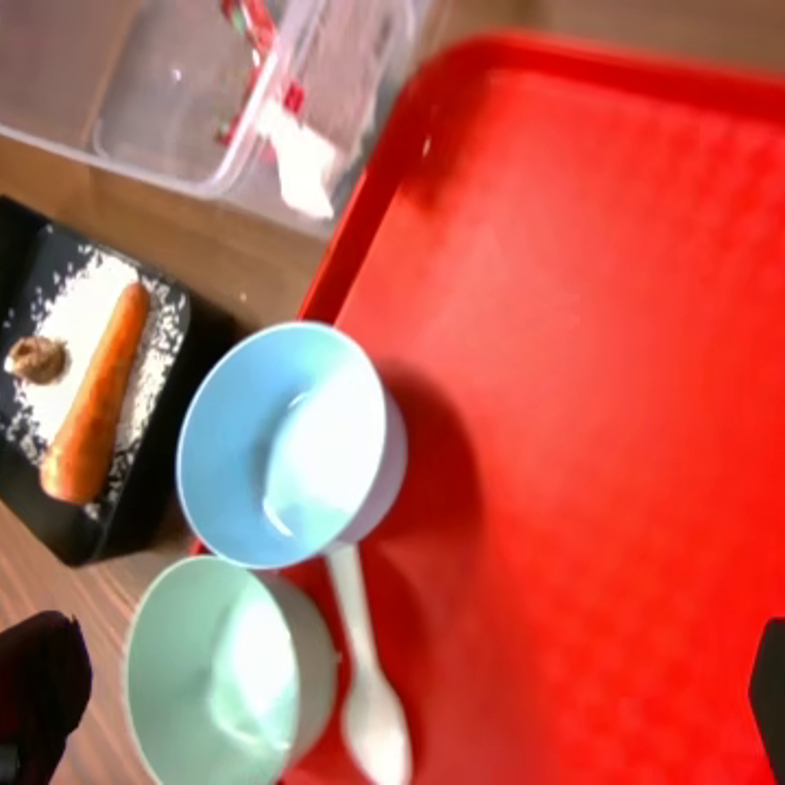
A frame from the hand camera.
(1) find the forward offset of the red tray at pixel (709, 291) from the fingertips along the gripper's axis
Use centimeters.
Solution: About 21.4 centimeters.
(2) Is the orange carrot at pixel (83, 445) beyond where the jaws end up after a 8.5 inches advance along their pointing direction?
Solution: Yes
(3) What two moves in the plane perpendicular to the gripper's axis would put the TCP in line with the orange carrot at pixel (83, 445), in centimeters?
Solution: Move 21.2 centimeters to the left and 14.7 centimeters down.
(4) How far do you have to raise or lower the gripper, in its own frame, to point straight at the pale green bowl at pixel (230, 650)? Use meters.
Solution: Shift 0.224 meters down.
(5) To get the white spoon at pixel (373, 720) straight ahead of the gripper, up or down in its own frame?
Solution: In the gripper frame, pointing straight at the white spoon at pixel (373, 720) requires the gripper to move down.
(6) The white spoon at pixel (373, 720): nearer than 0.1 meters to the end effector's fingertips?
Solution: No
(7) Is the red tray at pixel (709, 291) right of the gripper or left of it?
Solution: Hmm, right.
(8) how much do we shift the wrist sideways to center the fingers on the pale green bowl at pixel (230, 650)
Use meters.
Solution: Something like 0.104 meters to the left.
